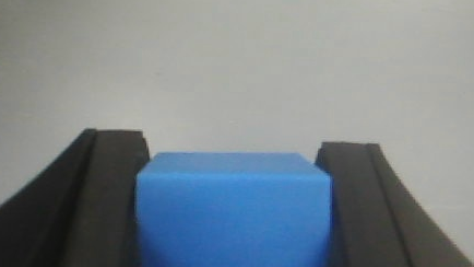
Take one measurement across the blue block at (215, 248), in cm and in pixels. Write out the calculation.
Physical size ≈ 3.3 cm
Edge pixels: (140, 248), (328, 248)
Apparent size = 328 − 140 = 188 px
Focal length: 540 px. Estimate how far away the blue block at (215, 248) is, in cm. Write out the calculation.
Distance = focal length × physical size ÷ apparent size = 540 × 3.3 ÷ 188 = 9.5 cm
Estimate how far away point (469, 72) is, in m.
1.325
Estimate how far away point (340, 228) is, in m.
0.090
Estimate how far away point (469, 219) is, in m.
1.110
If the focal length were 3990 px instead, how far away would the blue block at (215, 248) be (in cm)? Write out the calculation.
Distance = focal length × physical size ÷ apparent size = 3990 × 3.3 ÷ 188 = 70.0 cm
